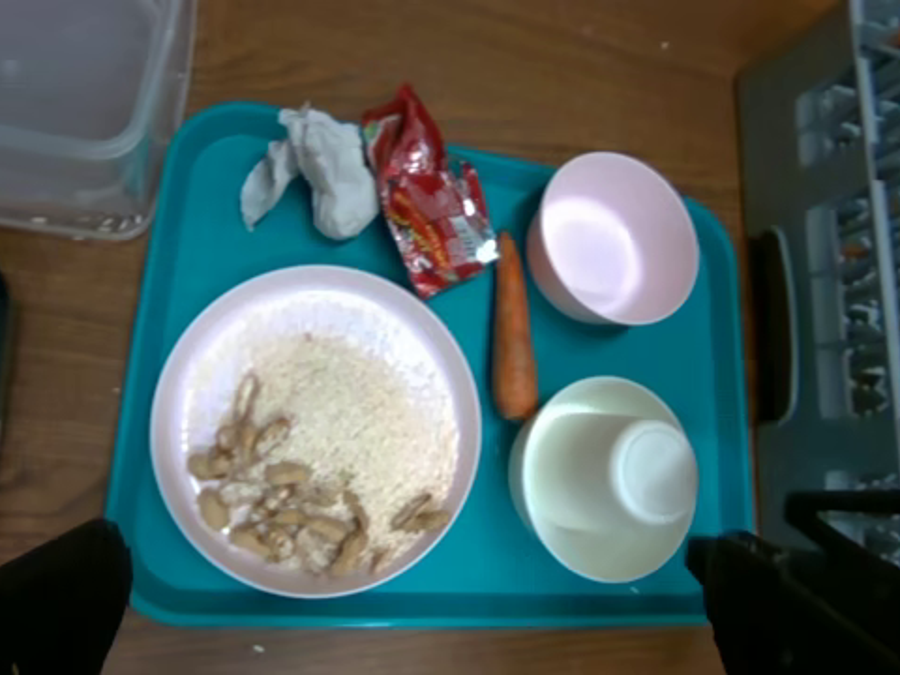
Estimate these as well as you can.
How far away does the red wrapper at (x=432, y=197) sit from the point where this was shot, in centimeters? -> Looks like 39.9 cm.
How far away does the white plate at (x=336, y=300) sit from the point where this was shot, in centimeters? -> Looks like 37.1 cm.
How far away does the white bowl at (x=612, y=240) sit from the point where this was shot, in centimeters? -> Looks like 44.3 cm.
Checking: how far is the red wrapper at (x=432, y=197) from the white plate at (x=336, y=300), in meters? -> Around 0.095 m, point to point.
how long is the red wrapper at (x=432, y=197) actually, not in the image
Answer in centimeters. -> My estimate is 12.0 cm.
